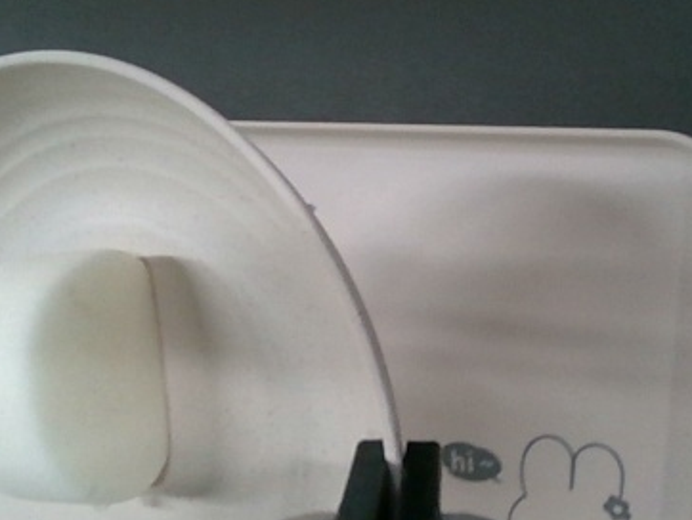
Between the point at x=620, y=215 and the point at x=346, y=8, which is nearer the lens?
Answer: the point at x=620, y=215
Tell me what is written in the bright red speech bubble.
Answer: The speech bubble is dark grey rather than red, and it says "hi~".
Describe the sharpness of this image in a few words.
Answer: Slightly soft and grainy
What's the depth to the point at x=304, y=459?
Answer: 17.5 centimeters
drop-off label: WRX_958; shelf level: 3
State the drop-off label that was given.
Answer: WRX_958
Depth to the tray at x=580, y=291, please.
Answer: 27.9 centimeters
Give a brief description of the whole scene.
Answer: A pale, rounded, bun-like object sits in a round off-white bowl on the left. The bowl overlaps a light tray printed with a cartoon outline and a small speech bubble, all against a dark grey surface. Two black gripper fingertips show at the bottom edge.
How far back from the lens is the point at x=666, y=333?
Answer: 26.2 centimeters
